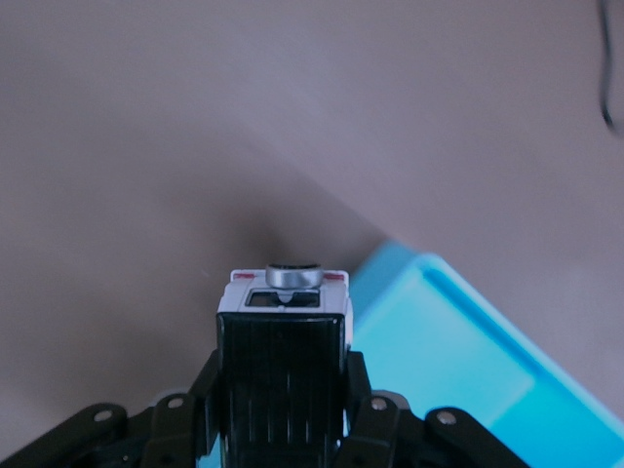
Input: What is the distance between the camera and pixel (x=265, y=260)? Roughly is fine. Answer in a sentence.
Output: In this image, the depth of pixel (x=265, y=260) is roughly 35 centimeters.
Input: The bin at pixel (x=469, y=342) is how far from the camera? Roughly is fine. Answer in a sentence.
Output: The distance from the camera to the bin at pixel (x=469, y=342) is 37 centimeters.
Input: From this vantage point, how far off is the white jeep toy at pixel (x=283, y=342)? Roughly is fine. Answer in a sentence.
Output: The camera's distance to the white jeep toy at pixel (x=283, y=342) comes out to 13 centimeters.
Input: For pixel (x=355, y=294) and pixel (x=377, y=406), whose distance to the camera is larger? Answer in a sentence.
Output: Measured from the camera, the farther of pixel (x=355, y=294) and pixel (x=377, y=406) is pixel (x=355, y=294).
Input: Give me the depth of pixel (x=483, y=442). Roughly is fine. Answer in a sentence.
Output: From the lens, pixel (x=483, y=442) is about 10 centimeters away.
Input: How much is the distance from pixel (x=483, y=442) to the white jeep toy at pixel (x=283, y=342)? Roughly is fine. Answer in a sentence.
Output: Between pixel (x=483, y=442) and the white jeep toy at pixel (x=283, y=342), the distance is 6 centimeters.
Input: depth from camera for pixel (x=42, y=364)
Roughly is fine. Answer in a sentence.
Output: Pixel (x=42, y=364) appears at a camera distance of 36 centimeters.
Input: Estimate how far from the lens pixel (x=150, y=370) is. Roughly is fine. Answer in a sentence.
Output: The camera sees pixel (x=150, y=370) at a depth of 36 centimeters.
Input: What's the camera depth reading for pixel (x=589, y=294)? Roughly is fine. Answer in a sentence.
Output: The range from the camera to pixel (x=589, y=294) is 37 centimeters.
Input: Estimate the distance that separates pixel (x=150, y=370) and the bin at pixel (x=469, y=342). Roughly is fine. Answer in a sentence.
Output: A string stretched from pixel (x=150, y=370) to the bin at pixel (x=469, y=342) would measure 31 centimeters.
